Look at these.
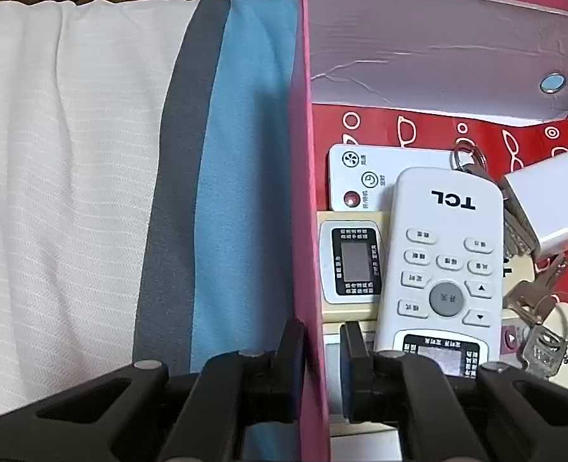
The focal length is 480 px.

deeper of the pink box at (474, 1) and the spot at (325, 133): The spot at (325, 133)
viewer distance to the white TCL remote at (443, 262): 20.4 cm
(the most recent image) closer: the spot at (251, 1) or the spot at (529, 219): The spot at (529, 219)
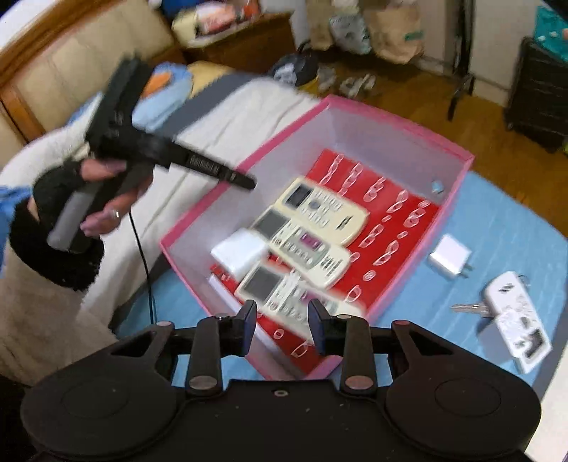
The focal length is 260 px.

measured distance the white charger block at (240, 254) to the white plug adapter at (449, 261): 24.6 cm
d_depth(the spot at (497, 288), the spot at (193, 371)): 16.2 cm
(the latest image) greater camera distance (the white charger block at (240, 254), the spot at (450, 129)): The spot at (450, 129)
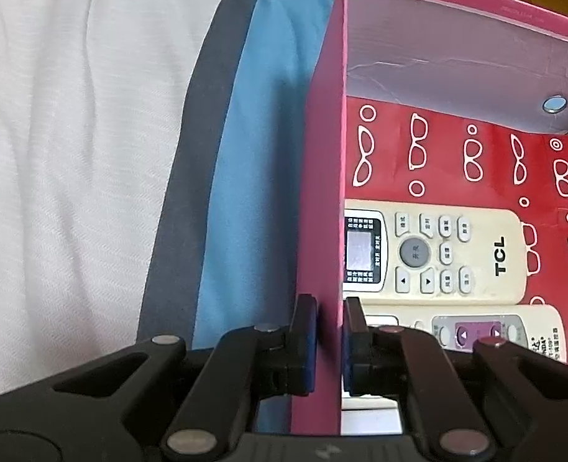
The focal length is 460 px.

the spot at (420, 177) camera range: 25.4 cm
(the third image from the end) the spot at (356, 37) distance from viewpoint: 22.9 cm
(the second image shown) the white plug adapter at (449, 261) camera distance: 25.8 cm
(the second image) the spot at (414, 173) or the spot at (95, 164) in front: The spot at (95, 164)
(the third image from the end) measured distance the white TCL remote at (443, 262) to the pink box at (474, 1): 13.0 cm
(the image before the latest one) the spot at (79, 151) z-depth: 61.3 cm
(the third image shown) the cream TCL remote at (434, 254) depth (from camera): 22.7 cm
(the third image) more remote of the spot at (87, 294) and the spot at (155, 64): The spot at (155, 64)
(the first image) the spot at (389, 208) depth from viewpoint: 23.7 cm
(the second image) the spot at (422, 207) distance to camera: 29.2 cm
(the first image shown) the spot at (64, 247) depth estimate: 23.9 cm
